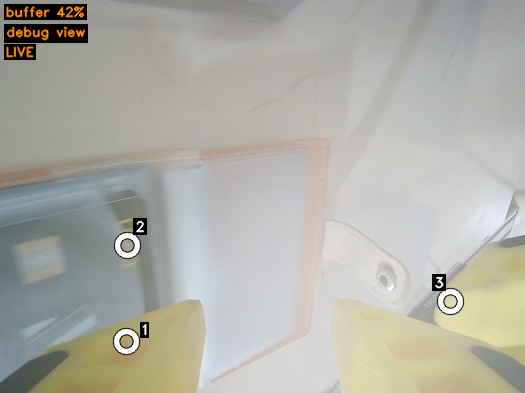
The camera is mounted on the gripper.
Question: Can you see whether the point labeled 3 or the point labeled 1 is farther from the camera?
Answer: the point labeled 3

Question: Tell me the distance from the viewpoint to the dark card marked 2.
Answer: 9.0 cm

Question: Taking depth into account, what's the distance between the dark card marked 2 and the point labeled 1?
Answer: 2.8 cm

